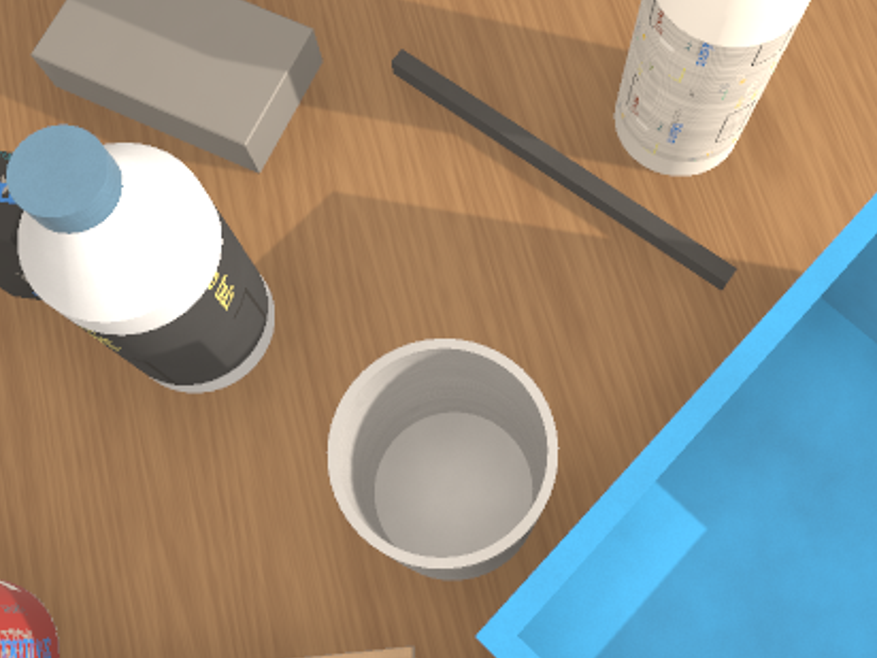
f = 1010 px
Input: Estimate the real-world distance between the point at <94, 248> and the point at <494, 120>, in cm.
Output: 21
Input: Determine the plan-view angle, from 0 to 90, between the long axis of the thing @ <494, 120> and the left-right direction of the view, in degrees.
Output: 37
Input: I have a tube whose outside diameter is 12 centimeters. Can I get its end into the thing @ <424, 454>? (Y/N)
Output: N
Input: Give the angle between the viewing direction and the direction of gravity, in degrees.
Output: 16
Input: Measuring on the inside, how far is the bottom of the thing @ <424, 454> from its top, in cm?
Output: 11
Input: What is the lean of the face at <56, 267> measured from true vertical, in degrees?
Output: 33
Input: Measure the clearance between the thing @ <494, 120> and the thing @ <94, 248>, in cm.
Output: 12
